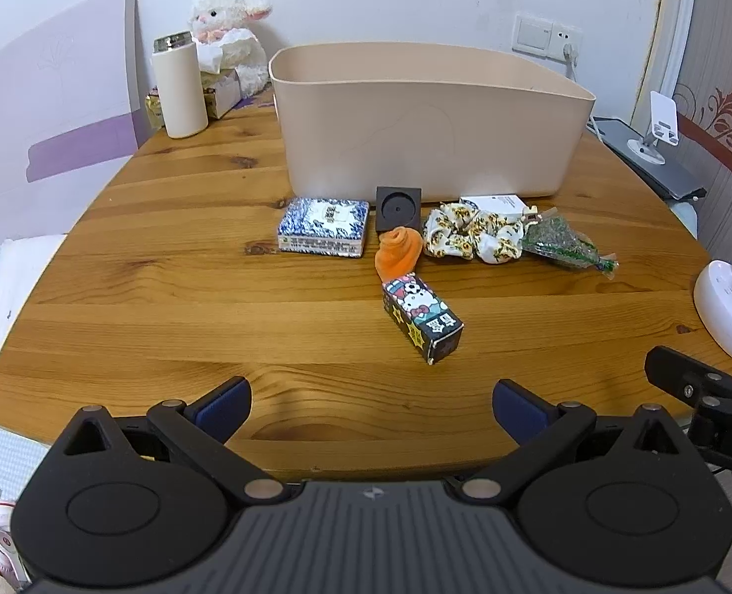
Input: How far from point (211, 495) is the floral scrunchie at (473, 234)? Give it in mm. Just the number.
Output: 244
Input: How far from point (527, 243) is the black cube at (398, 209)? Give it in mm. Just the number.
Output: 100
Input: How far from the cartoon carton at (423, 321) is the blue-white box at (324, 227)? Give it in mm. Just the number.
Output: 105
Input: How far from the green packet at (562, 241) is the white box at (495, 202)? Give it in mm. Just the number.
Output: 75
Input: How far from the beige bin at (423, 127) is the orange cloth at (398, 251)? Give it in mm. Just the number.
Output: 101
